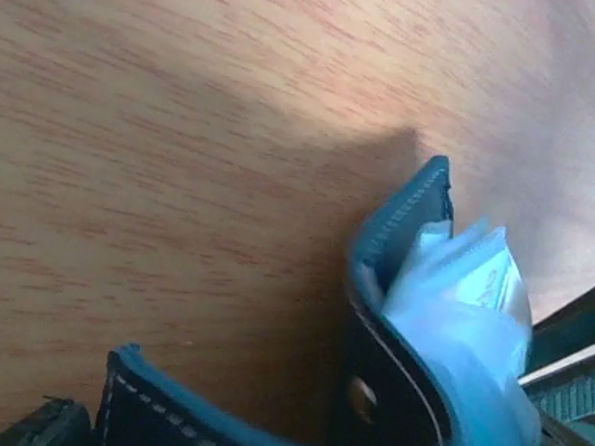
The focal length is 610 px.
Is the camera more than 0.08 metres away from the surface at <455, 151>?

yes

